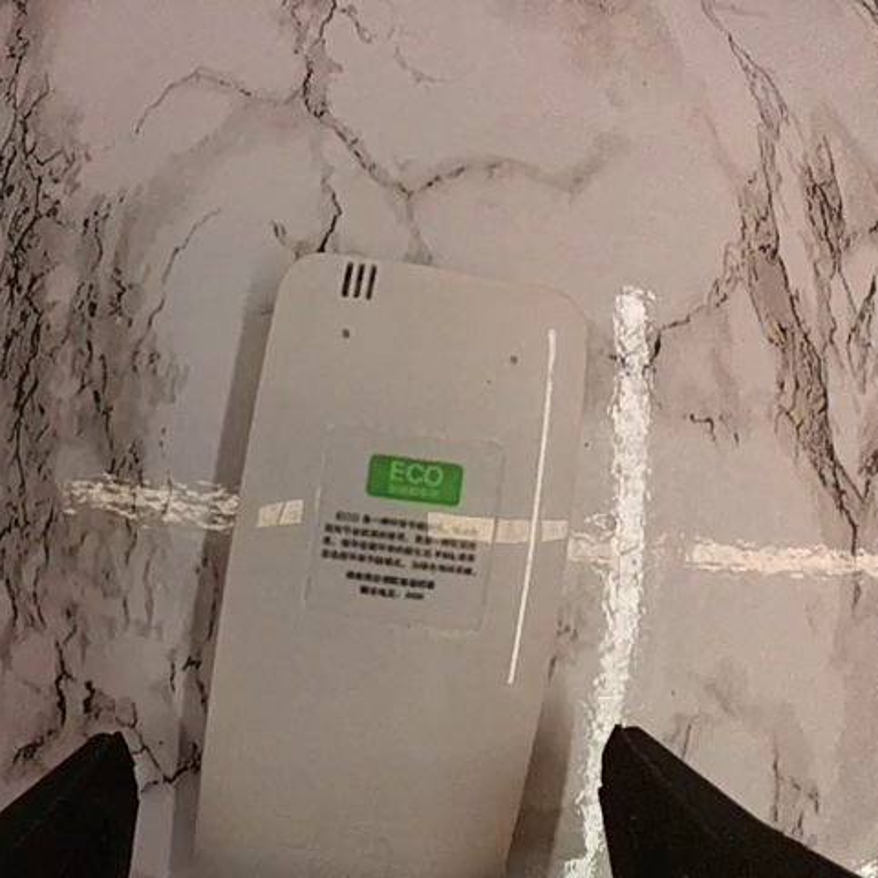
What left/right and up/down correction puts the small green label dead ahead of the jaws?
Right by 0.007 meters / up by 0.043 meters.
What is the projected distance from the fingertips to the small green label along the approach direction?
0.023 meters.
